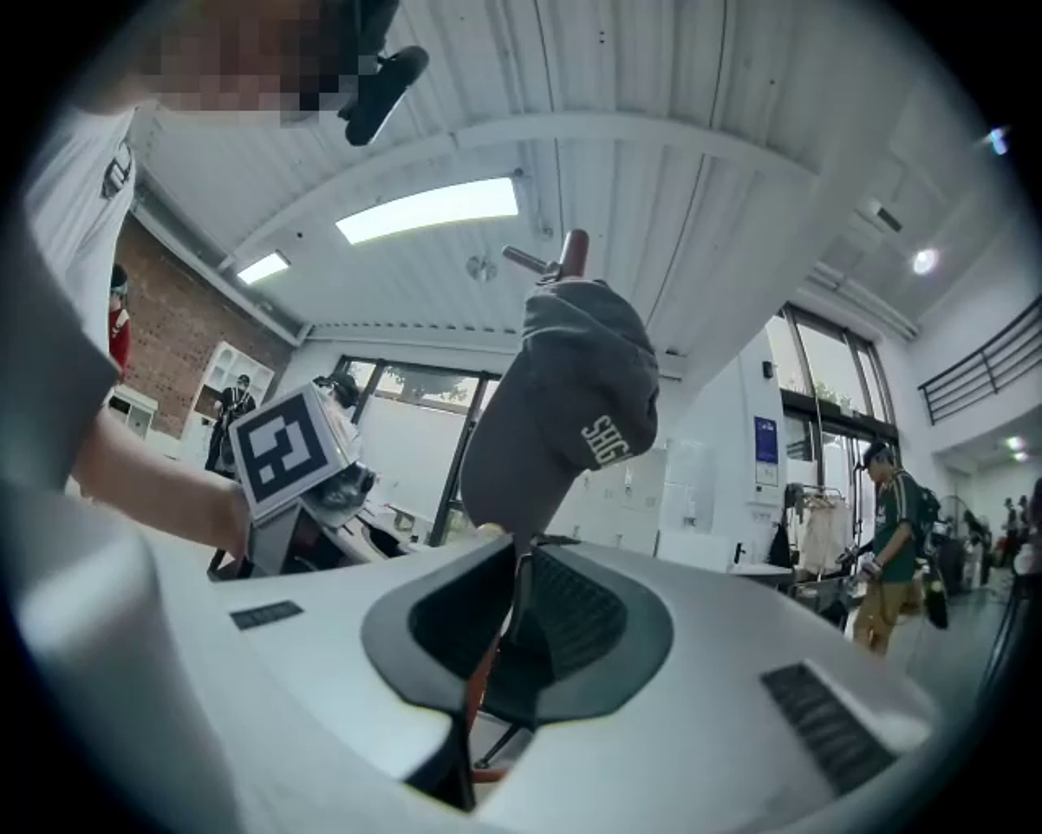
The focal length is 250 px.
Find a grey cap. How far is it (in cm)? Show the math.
Pixel: (560, 406)
Edge pixels: (498, 387), (648, 447)
Apparent span = √((648 − 498)² + (447 − 387)²) = 162 px
Physical span ≈ 12.2 cm
Distance = focal length × physical span ÷ apparent span = 250 × 12.2 ÷ 162 = 18.8 cm
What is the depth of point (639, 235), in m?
1.252
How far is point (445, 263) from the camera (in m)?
1.846
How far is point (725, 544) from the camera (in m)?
1.300
